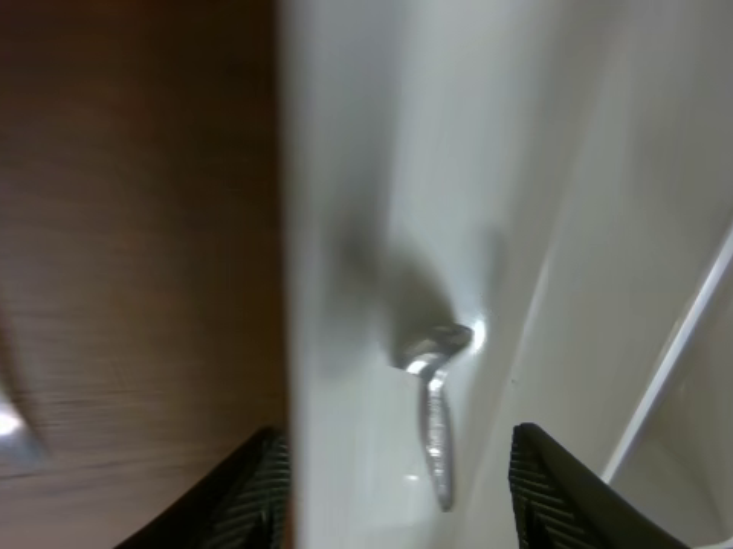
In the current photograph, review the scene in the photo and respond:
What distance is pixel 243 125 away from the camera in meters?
0.122

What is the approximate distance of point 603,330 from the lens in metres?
0.174

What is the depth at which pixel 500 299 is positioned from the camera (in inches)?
6.31

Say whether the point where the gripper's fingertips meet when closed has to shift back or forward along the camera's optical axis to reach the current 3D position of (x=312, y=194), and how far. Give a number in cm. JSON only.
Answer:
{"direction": "forward", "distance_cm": 3.9}

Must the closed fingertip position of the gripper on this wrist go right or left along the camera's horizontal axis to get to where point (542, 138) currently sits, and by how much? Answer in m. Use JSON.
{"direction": "right", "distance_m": 0.041}

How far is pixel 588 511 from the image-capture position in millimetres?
59

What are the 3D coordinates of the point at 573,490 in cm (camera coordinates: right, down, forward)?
(2.8, 2.9, 6.5)

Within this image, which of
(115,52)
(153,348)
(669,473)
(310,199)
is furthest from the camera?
(669,473)

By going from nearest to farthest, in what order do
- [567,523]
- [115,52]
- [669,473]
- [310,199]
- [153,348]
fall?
[567,523] < [115,52] < [310,199] < [153,348] < [669,473]

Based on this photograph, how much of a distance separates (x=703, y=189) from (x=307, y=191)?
4.78 inches

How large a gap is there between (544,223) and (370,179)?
0.181 ft

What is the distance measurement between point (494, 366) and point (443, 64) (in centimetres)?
10.7

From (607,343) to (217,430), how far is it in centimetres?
14.5

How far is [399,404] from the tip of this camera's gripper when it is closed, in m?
0.088

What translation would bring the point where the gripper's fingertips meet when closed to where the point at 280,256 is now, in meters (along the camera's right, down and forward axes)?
(-0.030, -0.039, 0.048)

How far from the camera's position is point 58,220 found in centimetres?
13.0

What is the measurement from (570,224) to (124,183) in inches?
4.89

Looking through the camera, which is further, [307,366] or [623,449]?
[623,449]

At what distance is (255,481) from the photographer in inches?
3.04

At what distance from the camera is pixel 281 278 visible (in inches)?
5.79

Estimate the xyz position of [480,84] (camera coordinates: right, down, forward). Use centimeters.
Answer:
(2.8, -4.7, 12.1)

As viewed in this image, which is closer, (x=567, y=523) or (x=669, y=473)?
(x=567, y=523)

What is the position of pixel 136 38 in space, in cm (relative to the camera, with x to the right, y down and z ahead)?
(-4.9, -5.1, 10.9)

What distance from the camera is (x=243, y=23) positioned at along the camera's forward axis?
110 mm

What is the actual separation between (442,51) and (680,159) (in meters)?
0.081

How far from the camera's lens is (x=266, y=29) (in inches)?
4.37
